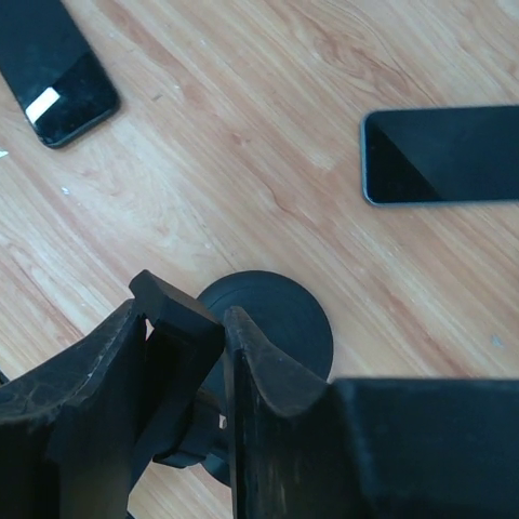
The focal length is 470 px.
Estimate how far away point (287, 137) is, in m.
0.355
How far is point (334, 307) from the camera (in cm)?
34.8
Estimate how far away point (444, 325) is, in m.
0.341
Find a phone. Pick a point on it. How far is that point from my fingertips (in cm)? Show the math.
Where the fingertips would meet: pixel (183, 313), depth ≈ 14.9 cm
Phone: pixel (475, 154), depth ≈ 33.6 cm
Forward = object depth - fingertip depth = 33.6 - 14.9 = 18.7 cm
Right of the fingertips ≈ 20.5 cm
Down from the fingertips ≈ -9.3 cm
Straight-line distance = √(forward² + right² + down²) = √(18.7² + 20.5² + (-9.3)²) = 29.3 cm
